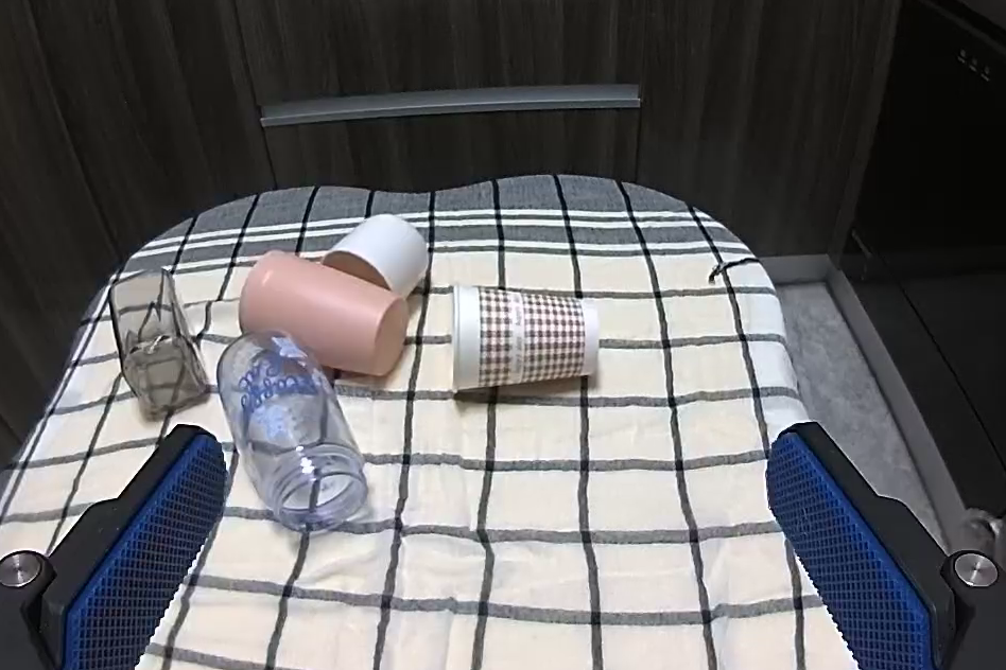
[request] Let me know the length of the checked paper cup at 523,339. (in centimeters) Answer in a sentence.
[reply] Taking its longest dimension, the checked paper cup at 523,339 measures about 9.4cm.
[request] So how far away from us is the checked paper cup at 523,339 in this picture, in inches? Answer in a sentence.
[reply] In this image, the depth of the checked paper cup at 523,339 is roughly 16.1in.
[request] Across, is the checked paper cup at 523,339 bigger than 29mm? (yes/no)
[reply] yes
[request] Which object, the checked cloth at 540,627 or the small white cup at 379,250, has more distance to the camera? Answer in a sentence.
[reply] Checking the checked cloth at 540,627 against the small white cup at 379,250, the farther from the camera turns out to be the small white cup.
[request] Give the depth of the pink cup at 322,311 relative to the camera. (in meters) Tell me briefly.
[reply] The depth of the pink cup at 322,311 is 0.430m.
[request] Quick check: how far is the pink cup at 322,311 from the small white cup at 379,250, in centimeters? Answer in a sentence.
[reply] The estimated distance from the small white cup at 379,250 to the pink cup at 322,311 is 6.8cm.
